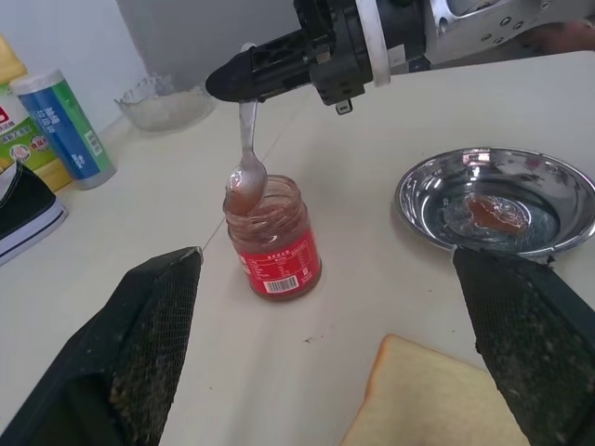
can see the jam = YES
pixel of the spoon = (247, 158)
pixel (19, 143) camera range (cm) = 47.6
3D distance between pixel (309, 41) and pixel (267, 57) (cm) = 2.9
